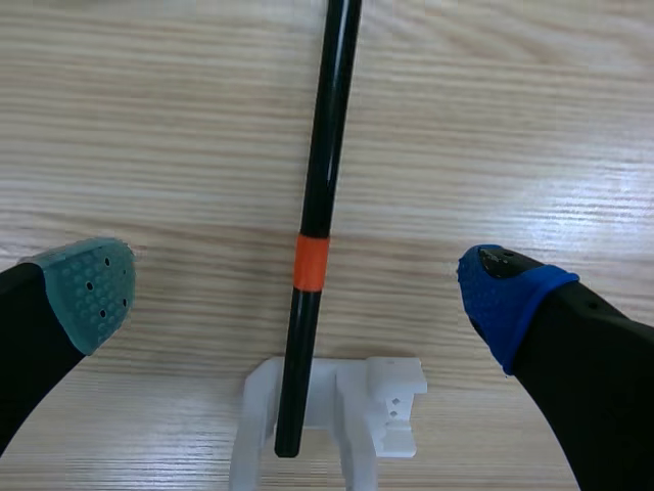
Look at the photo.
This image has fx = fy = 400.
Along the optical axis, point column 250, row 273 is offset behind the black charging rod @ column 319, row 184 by 37 mm.
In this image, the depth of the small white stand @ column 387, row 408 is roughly 186 mm.
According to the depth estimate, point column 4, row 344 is 76 mm from the camera.
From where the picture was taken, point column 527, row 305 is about 86 mm away.
